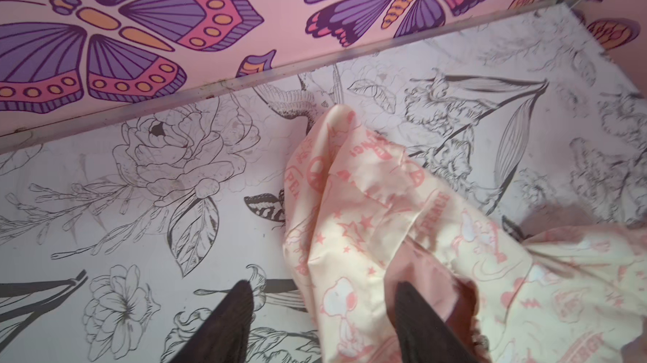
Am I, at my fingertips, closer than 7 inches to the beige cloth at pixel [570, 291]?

No

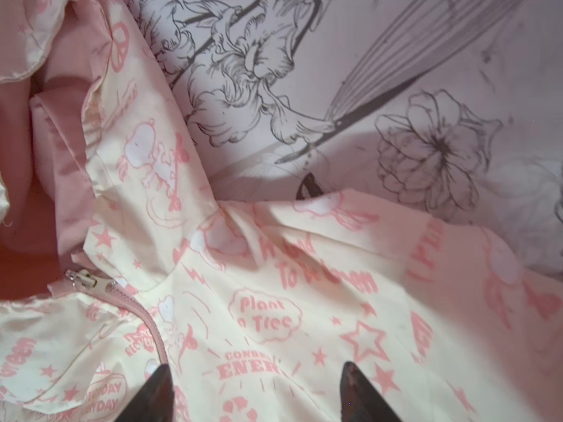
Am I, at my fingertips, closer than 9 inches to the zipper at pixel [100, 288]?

Yes

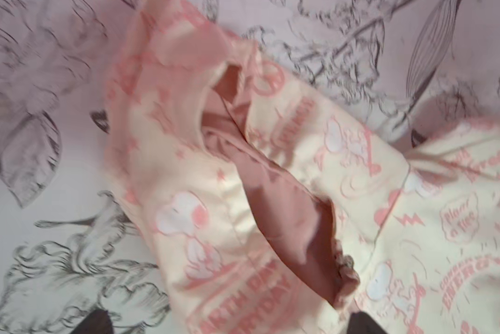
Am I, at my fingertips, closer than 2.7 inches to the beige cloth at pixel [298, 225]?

No

